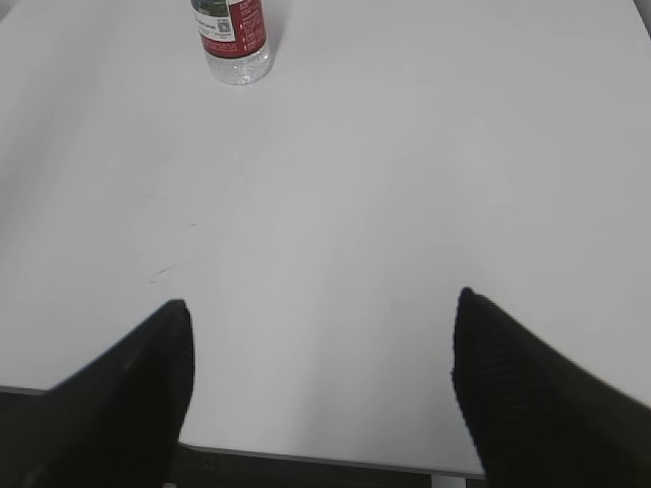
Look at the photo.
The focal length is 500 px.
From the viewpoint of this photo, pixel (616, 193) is 407 millimetres away.
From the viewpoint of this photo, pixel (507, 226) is 391 millimetres away.
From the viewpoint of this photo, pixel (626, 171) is 421 millimetres away.
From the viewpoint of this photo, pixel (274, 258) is 372 millimetres away.
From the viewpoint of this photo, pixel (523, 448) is 88 millimetres away.
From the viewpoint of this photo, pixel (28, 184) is 413 millimetres away.
